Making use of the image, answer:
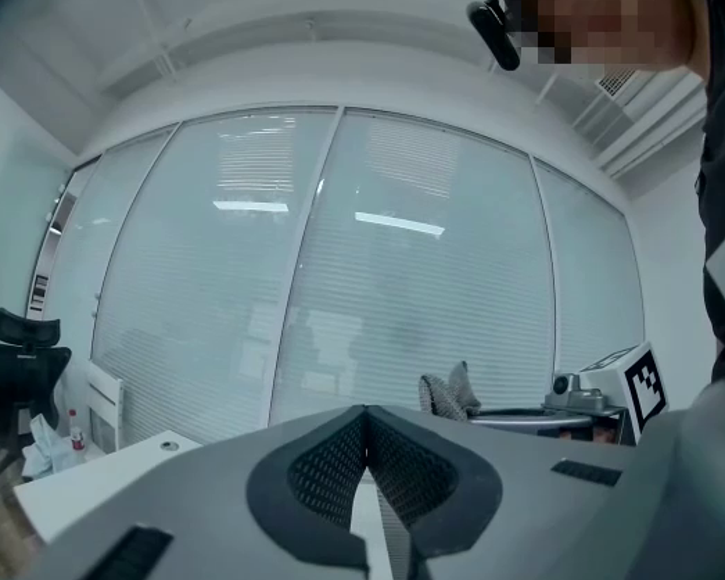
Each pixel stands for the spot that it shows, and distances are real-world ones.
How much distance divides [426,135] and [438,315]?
2.918ft

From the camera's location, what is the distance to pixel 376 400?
0.612 metres

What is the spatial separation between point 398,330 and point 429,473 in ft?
2.036

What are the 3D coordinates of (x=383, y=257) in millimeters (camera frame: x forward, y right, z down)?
(730, 73, -115)

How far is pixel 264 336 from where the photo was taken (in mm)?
653

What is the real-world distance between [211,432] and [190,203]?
0.974 metres

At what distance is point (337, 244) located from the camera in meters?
0.738

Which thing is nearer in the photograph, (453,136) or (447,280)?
(447,280)

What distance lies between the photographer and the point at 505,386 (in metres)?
0.625

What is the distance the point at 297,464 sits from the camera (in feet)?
0.188

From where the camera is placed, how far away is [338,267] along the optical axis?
71.7 centimetres

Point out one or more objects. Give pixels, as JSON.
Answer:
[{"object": "cloth", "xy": [451, 393]}]

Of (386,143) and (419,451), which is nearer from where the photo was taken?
(419,451)

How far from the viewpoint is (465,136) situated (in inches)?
36.21

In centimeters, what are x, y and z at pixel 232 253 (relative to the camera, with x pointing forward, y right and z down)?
(72.1, -49.5, -14.6)

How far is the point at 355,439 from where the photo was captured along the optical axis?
0.091 meters

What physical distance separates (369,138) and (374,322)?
0.851 metres

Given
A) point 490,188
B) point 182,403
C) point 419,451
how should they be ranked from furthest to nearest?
1. point 490,188
2. point 182,403
3. point 419,451
